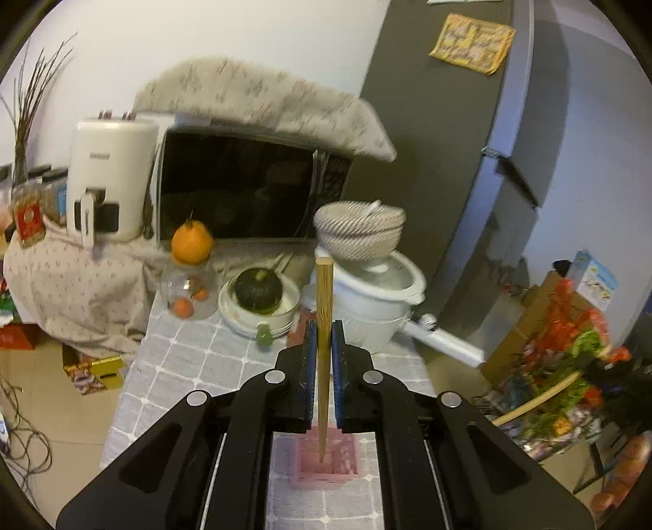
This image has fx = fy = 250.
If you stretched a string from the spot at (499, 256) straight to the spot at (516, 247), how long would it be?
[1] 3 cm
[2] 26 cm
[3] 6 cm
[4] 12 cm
[2]
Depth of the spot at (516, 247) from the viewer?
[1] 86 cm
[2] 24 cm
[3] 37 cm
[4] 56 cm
[1]
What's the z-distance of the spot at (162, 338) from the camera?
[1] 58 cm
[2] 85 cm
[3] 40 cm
[3]
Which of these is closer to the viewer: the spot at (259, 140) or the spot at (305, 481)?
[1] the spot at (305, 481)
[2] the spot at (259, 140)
[1]
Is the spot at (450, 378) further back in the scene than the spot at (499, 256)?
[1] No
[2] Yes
[2]
